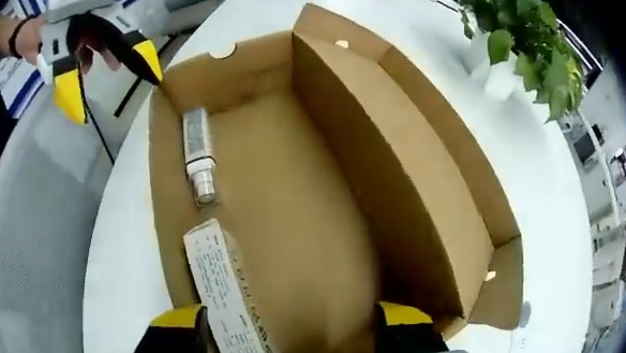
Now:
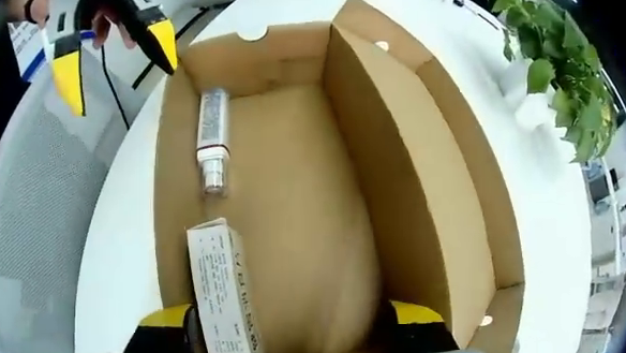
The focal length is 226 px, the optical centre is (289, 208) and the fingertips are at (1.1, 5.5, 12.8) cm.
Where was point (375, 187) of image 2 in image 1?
[358, 176]
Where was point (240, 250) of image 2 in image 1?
[236, 248]
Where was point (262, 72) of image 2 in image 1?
[236, 86]
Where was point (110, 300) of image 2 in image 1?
[119, 313]
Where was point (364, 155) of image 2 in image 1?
[343, 148]
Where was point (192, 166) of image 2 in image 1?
[183, 179]
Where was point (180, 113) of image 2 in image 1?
[166, 132]
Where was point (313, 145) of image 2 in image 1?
[294, 147]
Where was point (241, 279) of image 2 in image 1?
[241, 274]
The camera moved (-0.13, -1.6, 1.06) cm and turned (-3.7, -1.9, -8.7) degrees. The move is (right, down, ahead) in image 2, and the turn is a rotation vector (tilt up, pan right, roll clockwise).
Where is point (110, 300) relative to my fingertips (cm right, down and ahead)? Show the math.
In image 1: (119, 313)
Lens distortion: too large to triangulate
Depth by eye: about 17.7 cm
Right of the camera: about -19.8 cm
Down from the camera: about 10.3 cm
From the fingertips = (right, down, depth) - fingertips = (-19.8, 10.3, 17.7) - (1.1, 5.5, 12.8) = (-20.9, 4.8, 4.9) cm
Would closing now pinch that exact spot? no
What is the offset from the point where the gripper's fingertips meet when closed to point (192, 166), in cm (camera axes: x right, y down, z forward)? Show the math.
In image 1: (183, 179)
Lens distortion: small
With the camera's turn undone = (183, 179) rotated by (3.7, 1.9, 8.7) degrees = (197, 149)
Disparity in y = 149 - 166 = -17 px
Pixels from centre = 149 - 208 = -59 px
Depth = (focal length * move down - pixels from centre * move ahead) / disparity = (226 * (-1.6) - (-59) * 1.06) / (-17) = (-361.6 - (-62.54)) / (-17) = -299.06 / (-17) = 17.6 cm
Right of the camera: about -8.2 cm
Down from the camera: about -3.5 cm
From the fingertips = (right, down, depth) - fingertips = (-8.2, -3.5, 17.6) - (1.1, 5.5, 12.8) = (-9.3, -9.0, 4.8) cm
Would closing now pinch that exact spot? no
